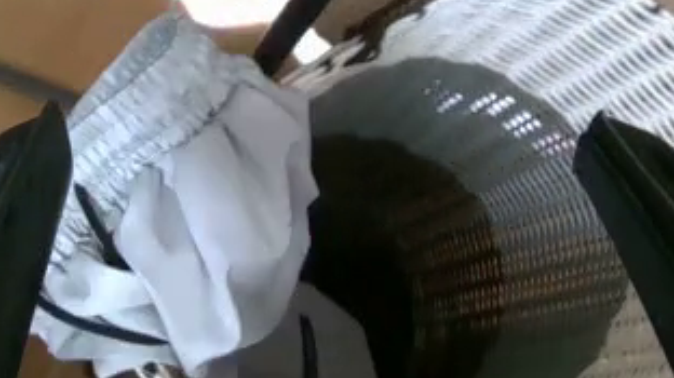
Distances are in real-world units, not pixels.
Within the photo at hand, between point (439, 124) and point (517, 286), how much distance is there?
0.20 metres

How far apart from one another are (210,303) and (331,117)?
0.38 metres

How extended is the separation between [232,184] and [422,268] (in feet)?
1.89

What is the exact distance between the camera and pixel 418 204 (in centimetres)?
84.7

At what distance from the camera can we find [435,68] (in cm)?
65.1

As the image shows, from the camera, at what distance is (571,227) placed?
2.417 ft

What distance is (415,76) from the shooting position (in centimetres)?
65.9

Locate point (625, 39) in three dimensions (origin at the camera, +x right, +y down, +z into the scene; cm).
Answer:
(23.1, -12.1, 58.8)

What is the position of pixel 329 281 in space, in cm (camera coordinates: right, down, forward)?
(-1.1, 11.1, 85.3)

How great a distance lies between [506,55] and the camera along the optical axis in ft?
2.07

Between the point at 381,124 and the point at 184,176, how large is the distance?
423mm

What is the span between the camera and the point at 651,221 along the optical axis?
13.2cm

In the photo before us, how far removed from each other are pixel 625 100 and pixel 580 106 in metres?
0.04

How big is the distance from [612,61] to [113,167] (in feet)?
1.49

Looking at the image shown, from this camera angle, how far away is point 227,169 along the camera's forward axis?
33.7cm

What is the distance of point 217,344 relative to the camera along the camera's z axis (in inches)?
13.25

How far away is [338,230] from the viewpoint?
0.86 metres

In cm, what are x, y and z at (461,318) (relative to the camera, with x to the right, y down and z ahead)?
(14.1, 14.9, 83.6)
